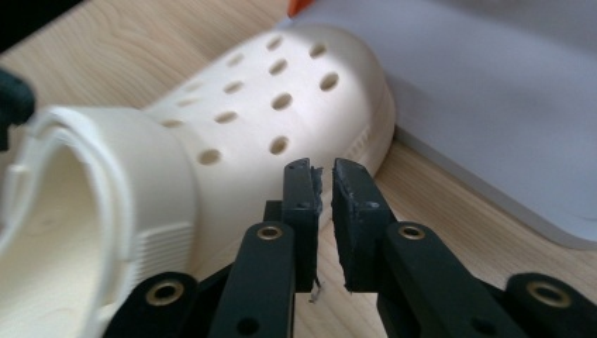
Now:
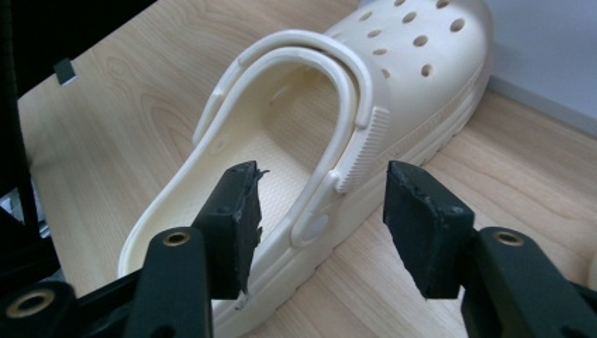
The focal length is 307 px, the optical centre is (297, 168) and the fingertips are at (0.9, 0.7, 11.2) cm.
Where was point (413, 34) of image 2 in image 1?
[274, 91]
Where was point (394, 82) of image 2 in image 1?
[223, 168]
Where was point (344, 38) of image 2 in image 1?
[200, 91]
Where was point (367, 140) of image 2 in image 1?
[137, 275]
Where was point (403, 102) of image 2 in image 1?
[231, 196]
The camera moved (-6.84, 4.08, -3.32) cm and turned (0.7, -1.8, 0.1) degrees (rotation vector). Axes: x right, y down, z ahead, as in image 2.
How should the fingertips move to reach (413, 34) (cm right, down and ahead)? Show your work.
Match in image 1: (274, 91)
Lens distortion: small
Without the rotation = (274, 91) rotated by (-0.7, 1.8, -0.1) degrees = (284, 95)
Shift in x = 284 - 413 = -129 px
Pixels from centre = 284 - 297 = -13 px
Depth = (focal length * move right - pixels from centre * move ahead) / shift = (307 * (-6.84) - (-13) * (-3.32)) / (-129) = (-2099.88 - 43.16) / (-129) = -2143.04 / (-129) = 16.6 cm
Right of the camera = (x - centre x) * depth / focal length = (413 - 297) * 16.6 / 307 = 6.3 cm
Down from the camera = (y - centre y) * depth / focal length = (34 - 168) * 16.6 / 307 = -7.2 cm
Offset = (right, down, depth) - fingertips = (6.3, -7.2, 16.6) - (0.9, 0.7, 11.2) = (5.4, -7.9, 5.4) cm
Between the fingers? no
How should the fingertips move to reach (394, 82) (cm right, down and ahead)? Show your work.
Match in image 1: (223, 168)
Lens distortion: small
Without the rotation = (223, 168) rotated by (-0.7, 1.8, -0.1) degrees = (233, 172)
Shift in x = 233 - 394 = -161 px
Pixels from centre = 233 - 297 = -64 px
Depth = (focal length * move right - pixels from centre * move ahead) / shift = (307 * (-6.84) - (-64) * (-3.32)) / (-161) = (-2099.88 - 212.48) / (-161) = -2312.36 / (-161) = 14.4 cm
Right of the camera = (x - centre x) * depth / focal length = (394 - 297) * 14.4 / 307 = 4.5 cm
Down from the camera = (y - centre y) * depth / focal length = (82 - 168) * 14.4 / 307 = -4.0 cm
Offset = (right, down, depth) - fingertips = (4.5, -4.0, 14.4) - (0.9, 0.7, 11.2) = (3.6, -4.7, 3.2) cm
Between the fingers? no
